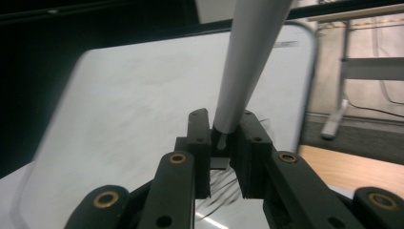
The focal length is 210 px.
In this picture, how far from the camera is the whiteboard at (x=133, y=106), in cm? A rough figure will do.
25 cm.
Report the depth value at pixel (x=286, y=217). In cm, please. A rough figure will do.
It's about 6 cm away.
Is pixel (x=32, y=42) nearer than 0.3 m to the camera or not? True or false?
false
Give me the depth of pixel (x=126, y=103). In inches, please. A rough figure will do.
Estimated at 10 in.
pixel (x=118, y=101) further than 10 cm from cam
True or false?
true
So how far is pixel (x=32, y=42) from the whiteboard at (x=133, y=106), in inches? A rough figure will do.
Around 21 in.
